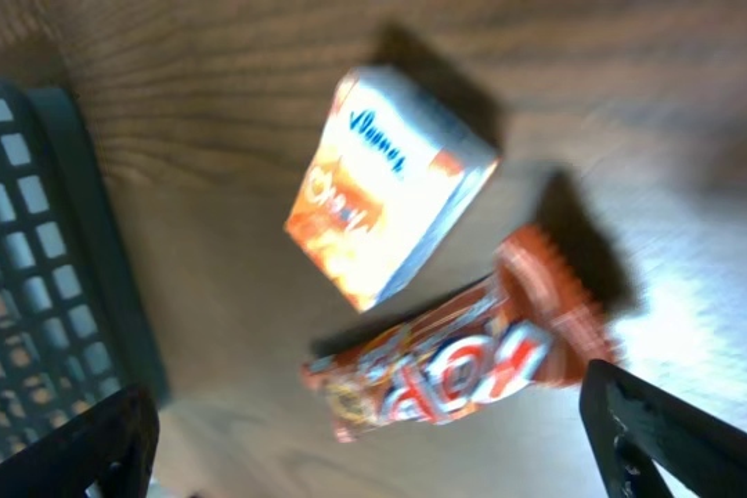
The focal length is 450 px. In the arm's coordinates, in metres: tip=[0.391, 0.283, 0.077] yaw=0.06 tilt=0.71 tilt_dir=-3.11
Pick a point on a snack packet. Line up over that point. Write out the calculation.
Snack packet: at (515, 334)
Spot straight below the gripper: (483, 303)
Error right in the image ≈ 0.012 m
Error up in the image ≈ -0.004 m
Image right, in the arm's axes = (cos(yaw), sin(yaw)) = (cos(0.06), sin(0.06)) = (0.998, 0.060)
Image up, in the arm's axes = (-sin(yaw), cos(yaw)) = (-0.060, 0.998)
Move = error right × image right + error up × image up = 0.012 × (0.998, 0.060) + (-0.004) × (-0.060, 0.998) = (0.012, -0.003) m
Goal = tip + move = (0.391, 0.283) + (0.012, -0.003) = (0.403, 0.280) m
Distance to move = √(0.012² + (-0.003)²) = 0.012 m
Lined up to begin with (within 0.02 m)? 0.012 < 0.02, so yes
